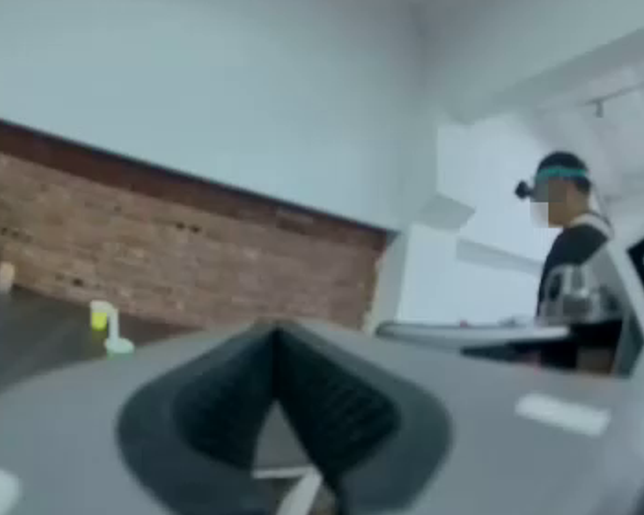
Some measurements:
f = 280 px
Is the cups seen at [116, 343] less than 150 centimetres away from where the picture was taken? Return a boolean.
True
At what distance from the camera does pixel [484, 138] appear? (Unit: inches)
74.9 inches
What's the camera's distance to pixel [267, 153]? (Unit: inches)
43.8 inches
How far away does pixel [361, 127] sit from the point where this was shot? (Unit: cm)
135.5 centimetres
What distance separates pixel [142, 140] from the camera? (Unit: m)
0.847 metres
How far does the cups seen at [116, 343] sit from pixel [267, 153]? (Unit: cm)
90.2 centimetres
